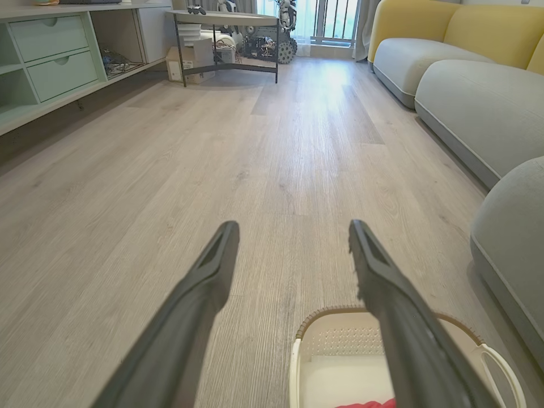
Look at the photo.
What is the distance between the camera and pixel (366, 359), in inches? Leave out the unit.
18.9

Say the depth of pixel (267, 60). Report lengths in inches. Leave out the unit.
119.6

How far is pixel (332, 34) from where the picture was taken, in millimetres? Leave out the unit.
3400

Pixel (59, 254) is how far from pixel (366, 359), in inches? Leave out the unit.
31.7

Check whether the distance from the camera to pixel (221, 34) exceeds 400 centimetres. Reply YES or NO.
NO

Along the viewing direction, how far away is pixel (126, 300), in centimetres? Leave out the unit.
66.2

